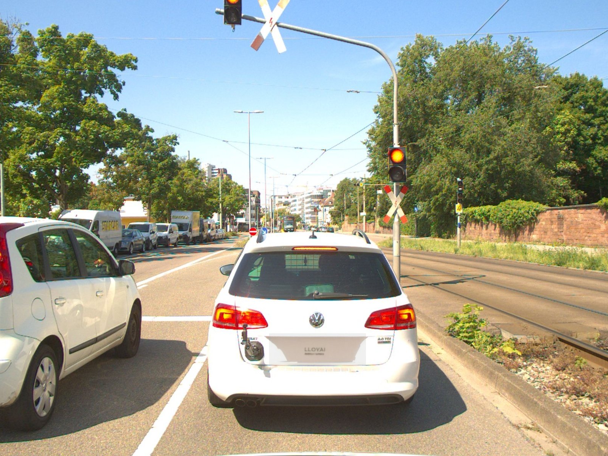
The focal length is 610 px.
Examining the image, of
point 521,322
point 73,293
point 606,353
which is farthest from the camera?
point 521,322

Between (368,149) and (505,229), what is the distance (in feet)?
82.3

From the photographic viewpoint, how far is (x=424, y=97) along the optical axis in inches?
2172

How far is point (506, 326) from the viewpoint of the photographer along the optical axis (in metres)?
8.28

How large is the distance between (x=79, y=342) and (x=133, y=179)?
42535mm

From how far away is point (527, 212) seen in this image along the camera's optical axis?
36.9m

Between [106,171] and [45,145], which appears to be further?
[106,171]

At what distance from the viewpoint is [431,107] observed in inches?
2312

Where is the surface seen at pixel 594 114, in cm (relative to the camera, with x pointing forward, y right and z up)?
(7830, 3713, 1375)

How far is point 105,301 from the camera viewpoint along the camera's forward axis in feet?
19.7

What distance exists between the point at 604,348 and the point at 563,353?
1.39 feet

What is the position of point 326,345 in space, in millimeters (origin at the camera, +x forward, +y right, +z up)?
(4393, 162, -799)

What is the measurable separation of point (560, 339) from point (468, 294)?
14.6 feet

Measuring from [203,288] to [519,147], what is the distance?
137 ft

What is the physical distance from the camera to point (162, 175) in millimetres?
55035

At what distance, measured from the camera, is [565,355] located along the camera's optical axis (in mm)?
6951

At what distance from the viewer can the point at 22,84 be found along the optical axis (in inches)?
1020

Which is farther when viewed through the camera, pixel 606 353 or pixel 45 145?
pixel 45 145

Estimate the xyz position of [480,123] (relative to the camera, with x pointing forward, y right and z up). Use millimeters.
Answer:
(50093, 14433, 8124)

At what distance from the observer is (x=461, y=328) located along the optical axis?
7.77 m

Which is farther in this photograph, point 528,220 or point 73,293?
point 528,220

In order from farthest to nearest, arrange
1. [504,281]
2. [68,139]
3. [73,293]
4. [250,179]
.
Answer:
[250,179], [68,139], [504,281], [73,293]

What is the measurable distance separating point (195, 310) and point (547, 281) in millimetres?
8702
